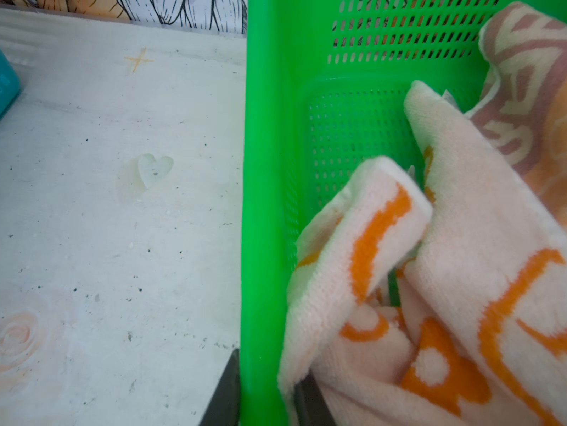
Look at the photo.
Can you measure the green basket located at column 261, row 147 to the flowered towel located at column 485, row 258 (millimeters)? 111mm.
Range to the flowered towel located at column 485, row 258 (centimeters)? 11.4cm.
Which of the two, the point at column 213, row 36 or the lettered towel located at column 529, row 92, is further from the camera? The point at column 213, row 36.
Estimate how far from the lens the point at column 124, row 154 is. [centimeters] 21.6cm.
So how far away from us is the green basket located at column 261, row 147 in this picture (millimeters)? 102mm.
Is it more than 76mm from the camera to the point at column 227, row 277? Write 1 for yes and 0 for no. 1
